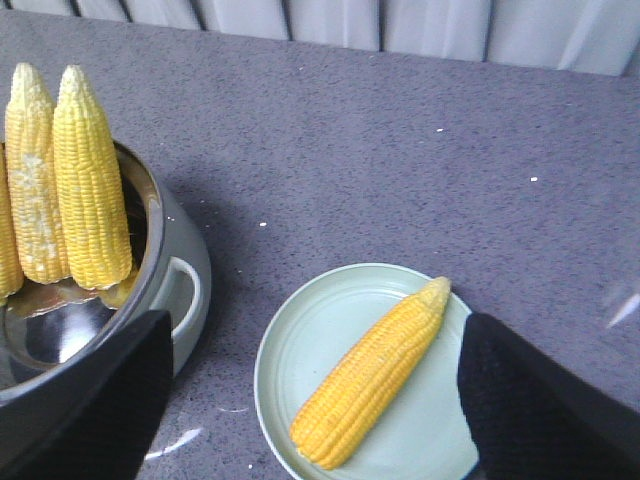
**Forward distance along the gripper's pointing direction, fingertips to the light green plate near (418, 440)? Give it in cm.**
20.0 centimeters more.

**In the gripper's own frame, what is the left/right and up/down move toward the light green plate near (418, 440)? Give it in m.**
Move 0.079 meters right and 0.226 meters down.

